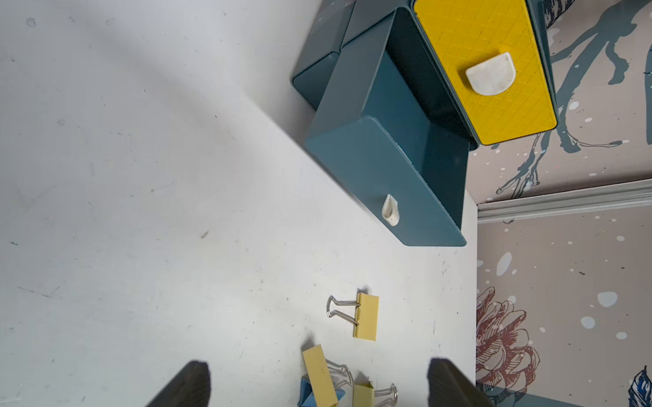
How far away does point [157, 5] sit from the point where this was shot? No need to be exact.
0.25 m from the camera.
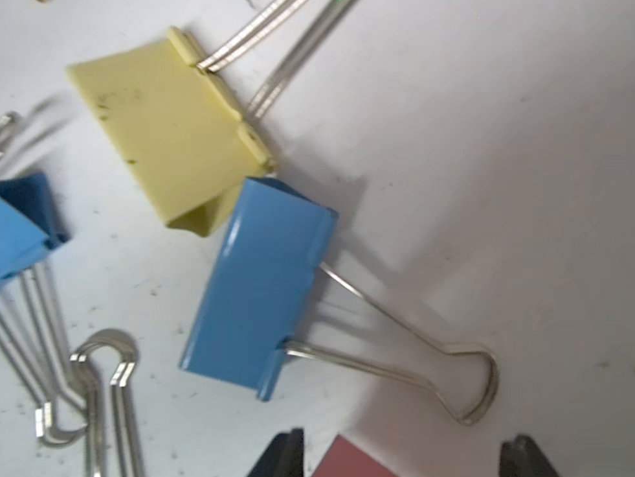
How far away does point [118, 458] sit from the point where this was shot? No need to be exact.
0.16 m from the camera.
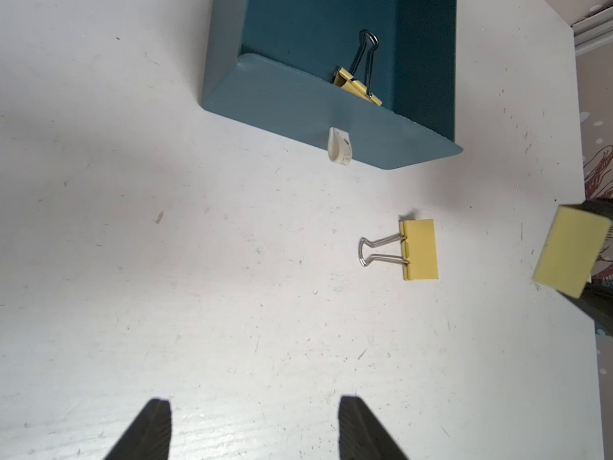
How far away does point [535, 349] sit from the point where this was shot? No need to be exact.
0.46 m from the camera.
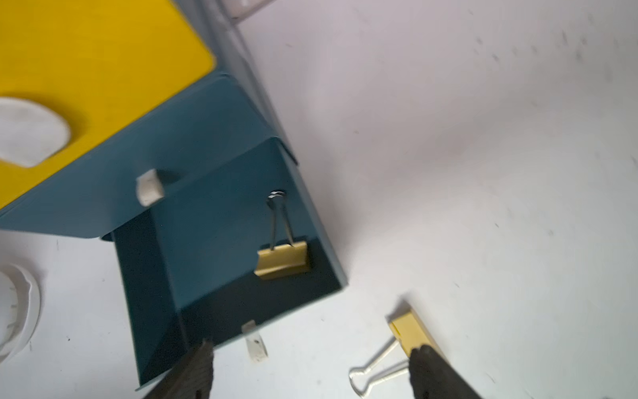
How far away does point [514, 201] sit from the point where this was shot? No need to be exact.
0.24 m from the camera.
